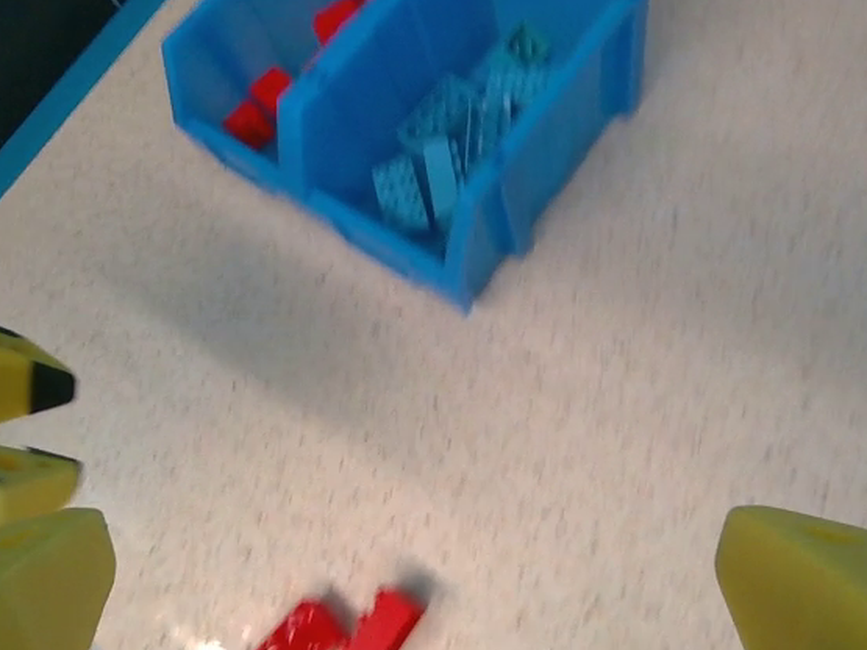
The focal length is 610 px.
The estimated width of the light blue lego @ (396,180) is thirty-two millimetres.
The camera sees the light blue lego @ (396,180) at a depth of four hundred sixty-one millimetres.
